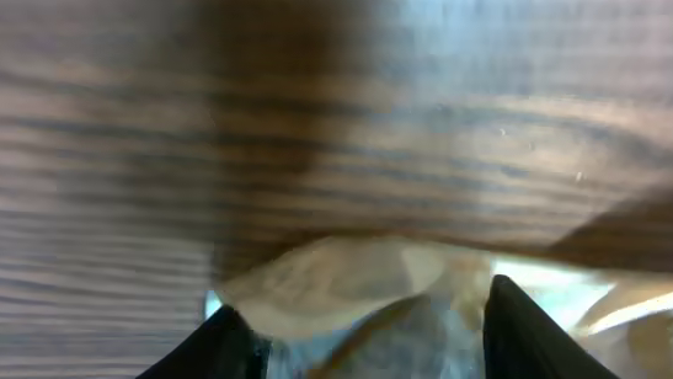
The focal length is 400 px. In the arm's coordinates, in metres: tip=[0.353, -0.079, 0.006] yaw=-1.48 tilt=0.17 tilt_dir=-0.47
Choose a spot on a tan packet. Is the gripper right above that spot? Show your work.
Tan packet: at (347, 275)
Where the gripper would land: (367, 286)
Gap right in the image ≈ -0.005 m
Gap up in the image ≈ 0.001 m
Image right, in the arm's axes = (cos(yaw), sin(yaw)) = (cos(-1.48), sin(-1.48)) = (0.091, -0.996)
Image up, in the arm's axes = (-sin(yaw), cos(yaw)) = (0.996, 0.091)
Move = gap right × image right + gap up × image up = -0.005 × (0.091, -0.996) + 0.001 × (0.996, 0.091) = (0.001, 0.005) m
Target = tip + move = (0.353, -0.079) + (0.001, 0.005) = (0.354, -0.074) m
Distance to move = √(0.001² + 0.005²) = 0.005 m
Lined up (within 0.02 m)? 0.005 < 0.02, so yes
